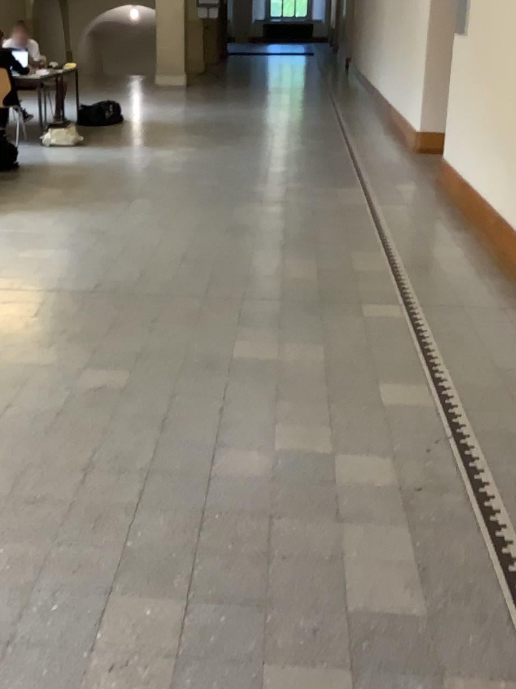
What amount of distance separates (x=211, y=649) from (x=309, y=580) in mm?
376

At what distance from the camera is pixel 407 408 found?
3388 millimetres

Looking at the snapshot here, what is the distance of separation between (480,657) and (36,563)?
45.7 inches

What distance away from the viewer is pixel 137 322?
4.21 m

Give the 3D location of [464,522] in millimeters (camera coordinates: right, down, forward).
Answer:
(609, 523, 2664)

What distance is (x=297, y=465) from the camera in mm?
2959

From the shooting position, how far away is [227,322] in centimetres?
425

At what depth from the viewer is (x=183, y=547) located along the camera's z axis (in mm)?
2493

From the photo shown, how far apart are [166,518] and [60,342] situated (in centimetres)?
153

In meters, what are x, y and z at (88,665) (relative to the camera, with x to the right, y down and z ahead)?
(-0.39, 0.73, 2.04)

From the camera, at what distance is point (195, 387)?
3527 mm

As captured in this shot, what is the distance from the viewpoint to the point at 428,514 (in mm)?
2696

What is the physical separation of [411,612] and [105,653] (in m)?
0.77

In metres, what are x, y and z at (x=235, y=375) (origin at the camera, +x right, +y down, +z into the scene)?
(-0.09, 0.13, 3.65)

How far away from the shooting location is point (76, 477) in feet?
9.28

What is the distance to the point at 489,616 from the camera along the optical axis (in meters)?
2.27
